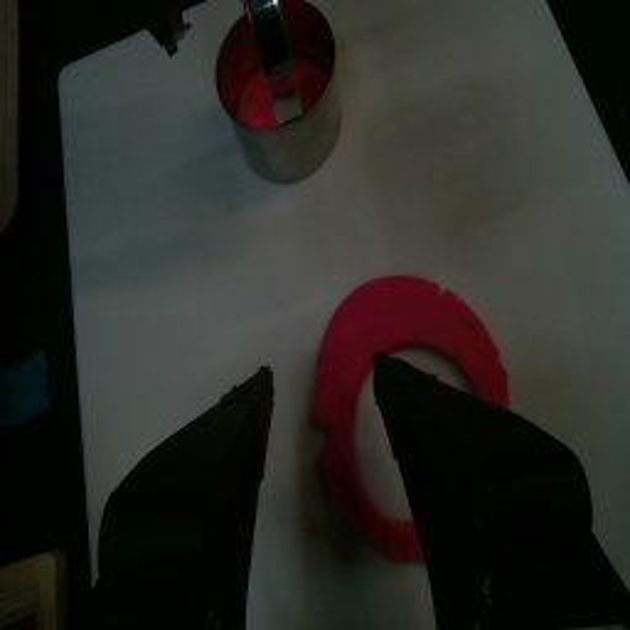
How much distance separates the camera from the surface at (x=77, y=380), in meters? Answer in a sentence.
The depth of the surface at (x=77, y=380) is 0.204 m.
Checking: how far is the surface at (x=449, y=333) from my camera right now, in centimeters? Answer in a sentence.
The z-distance from the camera to the surface at (x=449, y=333) is 18.1 cm.
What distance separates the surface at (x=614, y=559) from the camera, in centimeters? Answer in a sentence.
The surface at (x=614, y=559) appears at a camera distance of 15.8 cm.
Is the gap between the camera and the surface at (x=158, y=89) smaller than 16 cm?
no
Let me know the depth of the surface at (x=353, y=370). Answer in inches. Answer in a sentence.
The surface at (x=353, y=370) sits 7.2 in from the camera.
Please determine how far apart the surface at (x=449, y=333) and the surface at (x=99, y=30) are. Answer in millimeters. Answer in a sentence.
As the crow flies, the surface at (x=449, y=333) to the surface at (x=99, y=30) is 266 mm.
